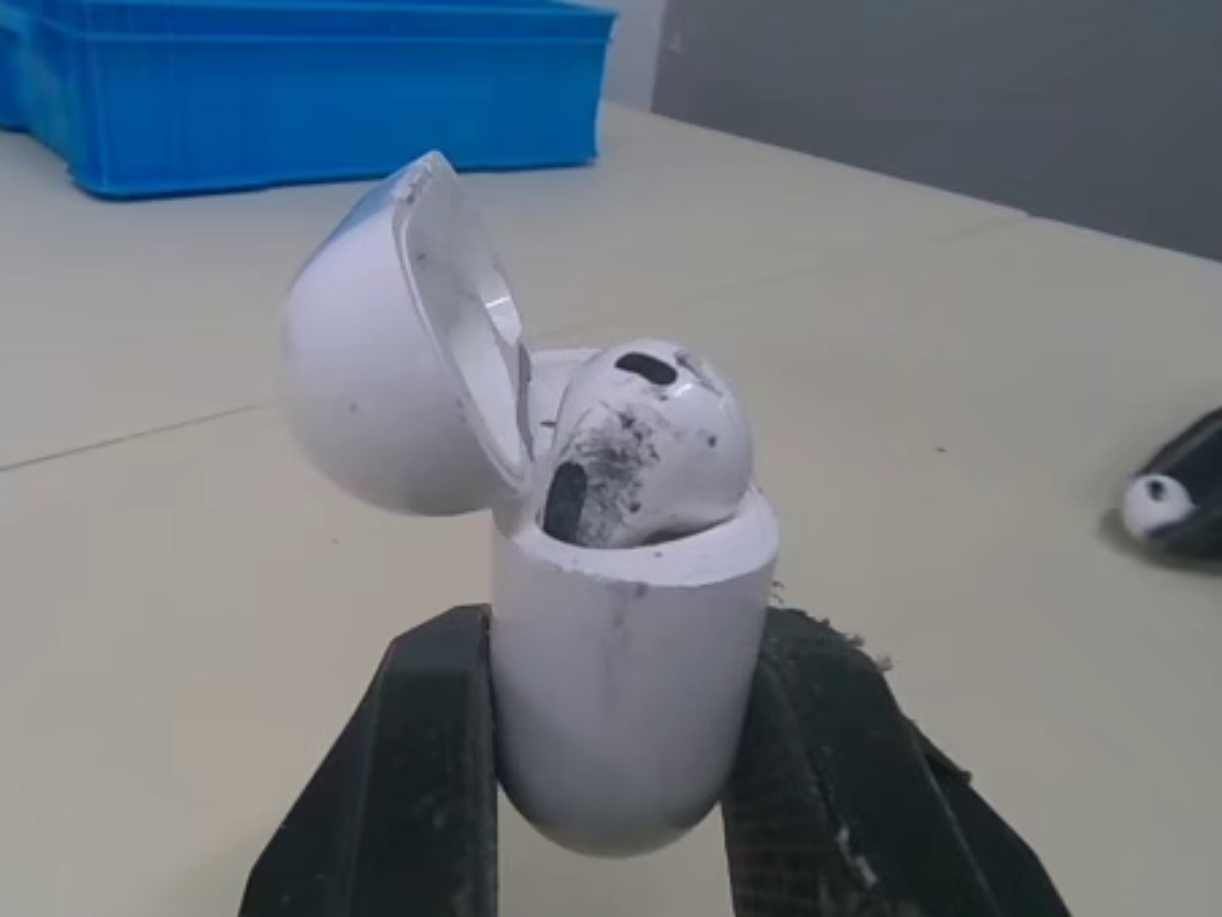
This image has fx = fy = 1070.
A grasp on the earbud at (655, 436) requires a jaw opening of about 1.4 cm.
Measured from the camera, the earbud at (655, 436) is 6.9 cm away.
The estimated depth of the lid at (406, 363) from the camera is 6.6 cm.
